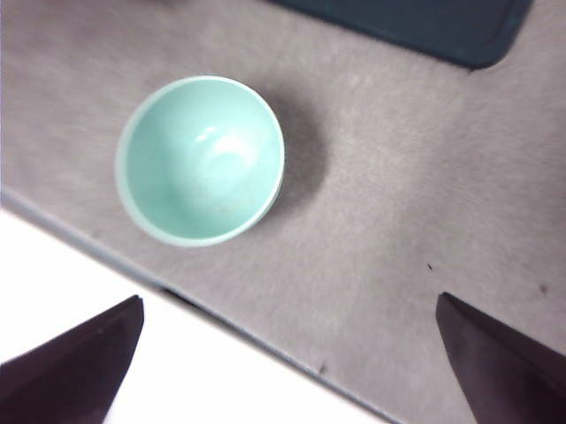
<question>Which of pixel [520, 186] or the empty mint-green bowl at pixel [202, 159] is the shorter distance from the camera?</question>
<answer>pixel [520, 186]</answer>
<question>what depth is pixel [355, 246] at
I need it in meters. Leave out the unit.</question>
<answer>0.299</answer>
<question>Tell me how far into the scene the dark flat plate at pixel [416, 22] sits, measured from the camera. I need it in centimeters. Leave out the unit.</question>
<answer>30.9</answer>
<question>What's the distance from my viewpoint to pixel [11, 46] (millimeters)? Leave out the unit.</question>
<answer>391</answer>
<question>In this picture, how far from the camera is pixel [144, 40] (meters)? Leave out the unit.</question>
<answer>0.362</answer>
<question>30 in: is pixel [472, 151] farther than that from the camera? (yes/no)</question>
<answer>No</answer>
